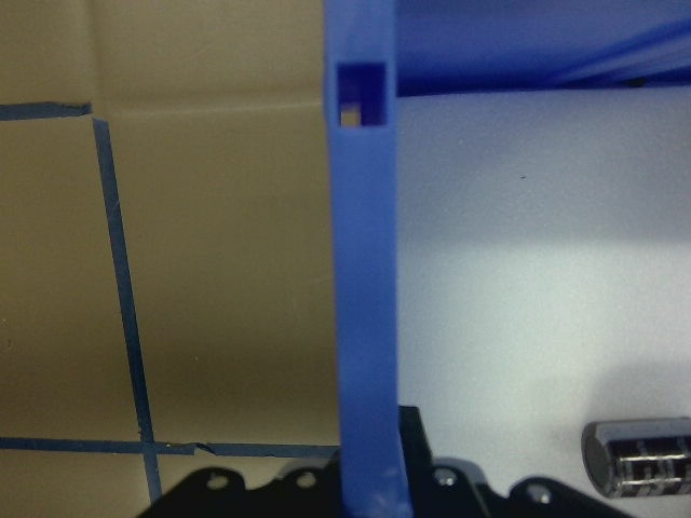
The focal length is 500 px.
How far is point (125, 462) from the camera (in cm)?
36.7
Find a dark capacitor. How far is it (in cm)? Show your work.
Location: (637, 460)
Endpoints: (635, 419), (638, 496)
Size in the image = √((638 − 635)² + (496 − 419)²) = 77 px
True size ≈ 4.4 cm
Depth = focal length × true size / size in the image = 500 × 4.4 / 77 = 28.6 cm
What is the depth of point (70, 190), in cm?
32.7
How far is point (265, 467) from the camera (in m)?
0.356
